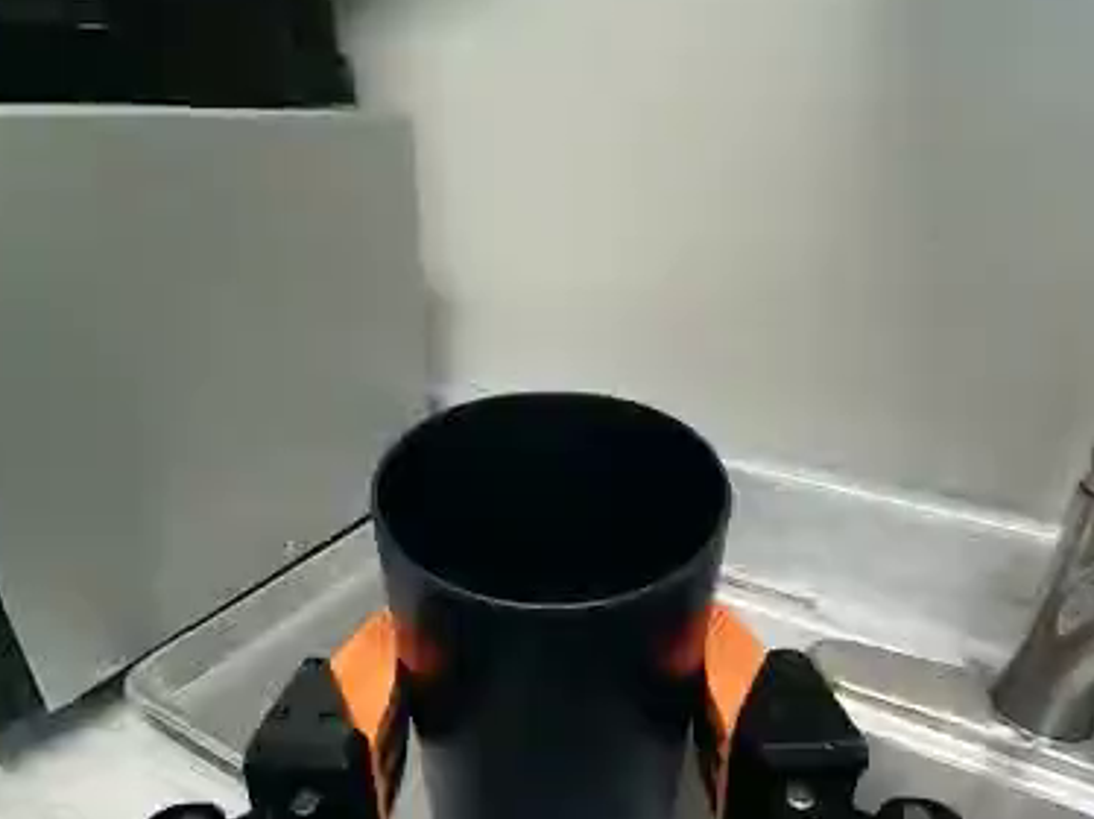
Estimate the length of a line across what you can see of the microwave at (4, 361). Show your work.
Physical span ≈ 29.9 cm
Edges: (4, 106), (4, 729)
Span in pixels = 729 - 106 = 623 px
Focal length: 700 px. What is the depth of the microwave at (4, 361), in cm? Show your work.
Depth = focal length * physical span / span in pixels = 700 * 29.9 / 623 = 33.6 cm
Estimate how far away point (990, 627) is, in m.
0.488
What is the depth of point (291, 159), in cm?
42.3
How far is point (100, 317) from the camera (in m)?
0.349
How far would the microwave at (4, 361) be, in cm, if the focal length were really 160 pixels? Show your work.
Depth = focal length * physical span / span in pixels = 160 * 29.9 / 623 = 7.7 cm
